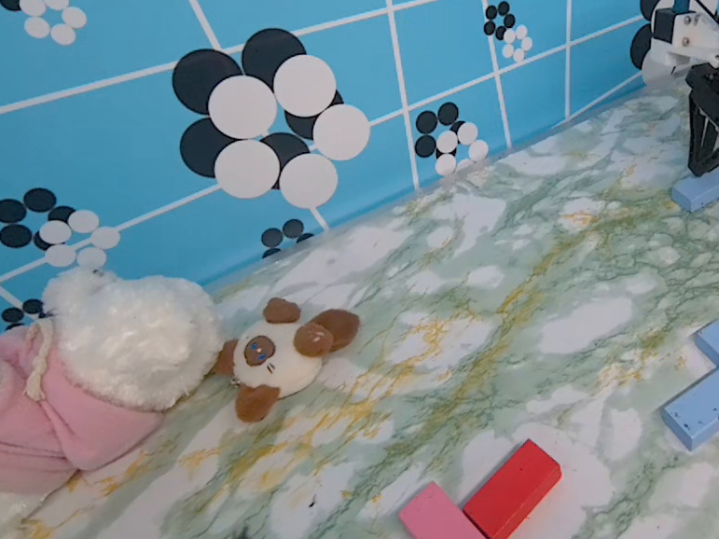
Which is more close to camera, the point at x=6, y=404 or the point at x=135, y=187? the point at x=6, y=404
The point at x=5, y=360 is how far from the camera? roughly 47.2 centimeters
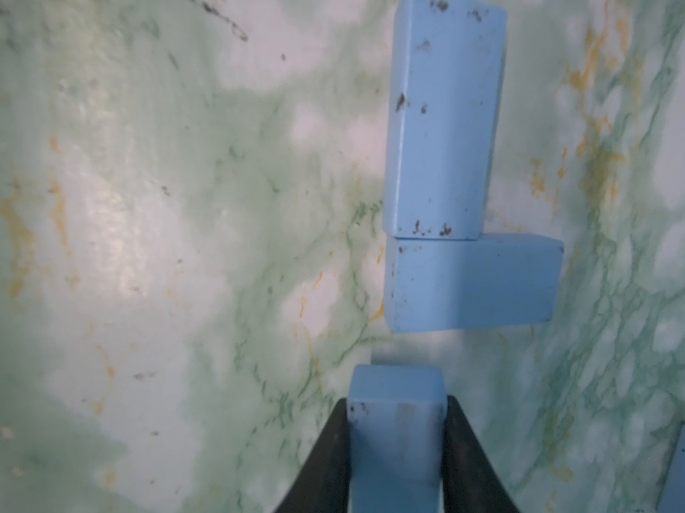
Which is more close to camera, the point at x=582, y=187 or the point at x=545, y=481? the point at x=582, y=187
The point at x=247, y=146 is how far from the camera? roughly 8.9 centimeters
